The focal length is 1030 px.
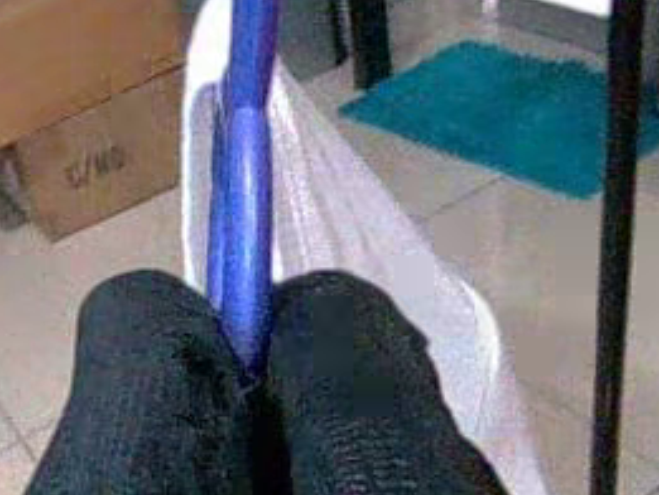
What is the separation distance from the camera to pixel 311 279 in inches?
3.76

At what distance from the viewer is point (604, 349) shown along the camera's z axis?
837 mm

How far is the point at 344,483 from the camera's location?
66 mm

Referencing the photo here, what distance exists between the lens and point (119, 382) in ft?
0.247

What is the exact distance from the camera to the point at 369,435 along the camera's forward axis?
0.226ft

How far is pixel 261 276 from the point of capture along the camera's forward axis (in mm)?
93

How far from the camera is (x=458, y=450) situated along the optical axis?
0.072 metres

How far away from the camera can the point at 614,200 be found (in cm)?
77.1

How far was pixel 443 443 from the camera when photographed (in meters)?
0.071
